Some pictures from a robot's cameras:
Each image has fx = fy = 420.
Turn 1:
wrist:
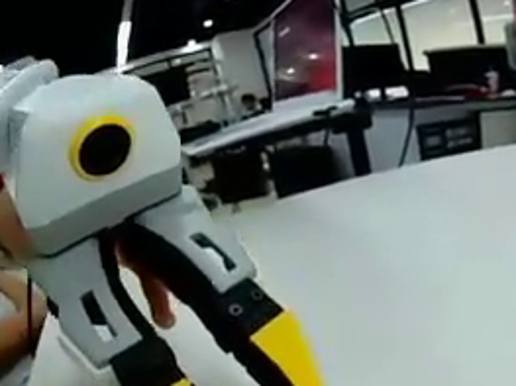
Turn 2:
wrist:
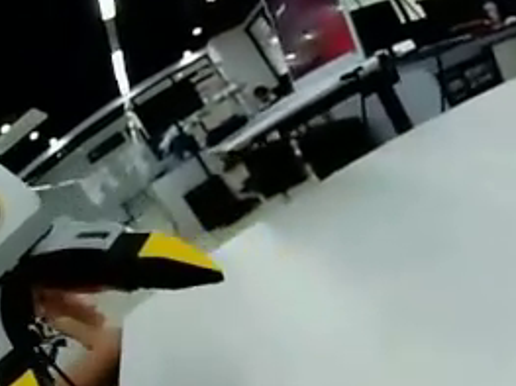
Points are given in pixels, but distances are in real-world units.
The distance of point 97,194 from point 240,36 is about 2.489 m.
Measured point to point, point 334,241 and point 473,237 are 0.128 m apart.
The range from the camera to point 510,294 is 0.174 m.
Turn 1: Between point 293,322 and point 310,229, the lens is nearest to point 293,322.
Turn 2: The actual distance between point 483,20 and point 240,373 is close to 2.444 m.
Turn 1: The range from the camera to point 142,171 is 0.173 m.
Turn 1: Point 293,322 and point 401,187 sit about 0.403 m from each other.
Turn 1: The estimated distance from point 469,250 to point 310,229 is 0.169 m.
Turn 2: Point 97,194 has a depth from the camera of 4.371 m.
